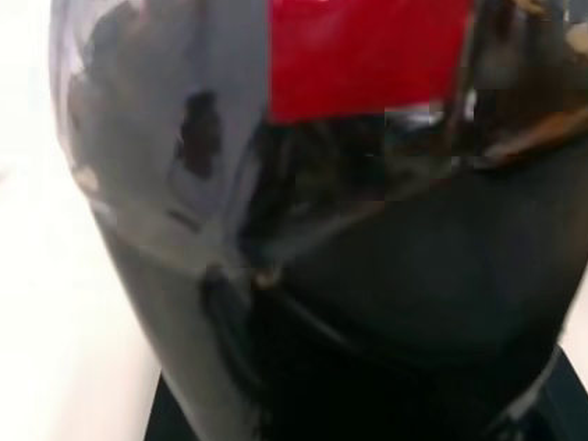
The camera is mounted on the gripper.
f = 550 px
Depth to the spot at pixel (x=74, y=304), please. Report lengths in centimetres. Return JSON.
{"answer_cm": 20.1}
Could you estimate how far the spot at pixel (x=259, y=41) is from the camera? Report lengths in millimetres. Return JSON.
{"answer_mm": 123}
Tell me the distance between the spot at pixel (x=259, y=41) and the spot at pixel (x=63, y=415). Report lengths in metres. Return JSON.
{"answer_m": 0.127}
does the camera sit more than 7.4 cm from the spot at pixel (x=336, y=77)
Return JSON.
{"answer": true}
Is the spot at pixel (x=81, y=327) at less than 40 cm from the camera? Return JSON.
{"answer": true}
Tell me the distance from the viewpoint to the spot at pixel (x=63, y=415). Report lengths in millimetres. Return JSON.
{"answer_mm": 170}
